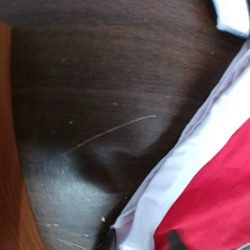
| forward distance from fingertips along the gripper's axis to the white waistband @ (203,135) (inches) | 0.8 |
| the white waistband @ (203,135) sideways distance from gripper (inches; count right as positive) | 1.2 |
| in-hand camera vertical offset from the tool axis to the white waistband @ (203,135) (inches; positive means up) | 2.0 |
